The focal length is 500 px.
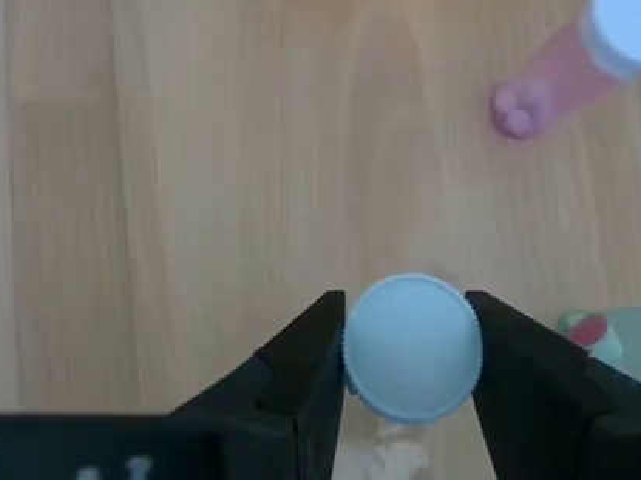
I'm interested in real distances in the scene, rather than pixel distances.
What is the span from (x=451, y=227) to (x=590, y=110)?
7.8 centimetres

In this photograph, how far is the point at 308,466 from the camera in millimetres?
74

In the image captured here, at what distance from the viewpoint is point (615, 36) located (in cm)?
11.8

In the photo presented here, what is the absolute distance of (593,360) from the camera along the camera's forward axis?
7.2 centimetres

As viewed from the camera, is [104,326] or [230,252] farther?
[104,326]

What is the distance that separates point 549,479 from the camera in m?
0.067

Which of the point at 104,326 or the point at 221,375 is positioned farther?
the point at 104,326

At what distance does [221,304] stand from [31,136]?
0.111 meters

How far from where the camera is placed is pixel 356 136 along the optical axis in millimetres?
171

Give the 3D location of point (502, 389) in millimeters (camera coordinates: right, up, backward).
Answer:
(30, -25, -81)

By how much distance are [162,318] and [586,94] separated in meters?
0.141

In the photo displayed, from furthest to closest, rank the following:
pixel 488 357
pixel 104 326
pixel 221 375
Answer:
pixel 104 326, pixel 221 375, pixel 488 357

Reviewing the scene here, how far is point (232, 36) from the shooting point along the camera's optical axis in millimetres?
172

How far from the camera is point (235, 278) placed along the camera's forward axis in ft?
0.515

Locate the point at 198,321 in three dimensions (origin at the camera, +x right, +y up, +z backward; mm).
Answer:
(-36, -25, -153)

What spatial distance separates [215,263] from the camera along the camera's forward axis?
15.7cm

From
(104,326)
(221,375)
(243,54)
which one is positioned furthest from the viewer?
(104,326)

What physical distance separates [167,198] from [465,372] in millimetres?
109

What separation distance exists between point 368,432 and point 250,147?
0.098m

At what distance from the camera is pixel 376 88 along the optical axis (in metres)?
0.176

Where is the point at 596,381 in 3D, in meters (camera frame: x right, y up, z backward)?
(0.038, -0.019, -0.065)

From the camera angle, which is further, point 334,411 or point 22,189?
point 22,189

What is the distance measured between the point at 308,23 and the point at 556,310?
13.4 cm
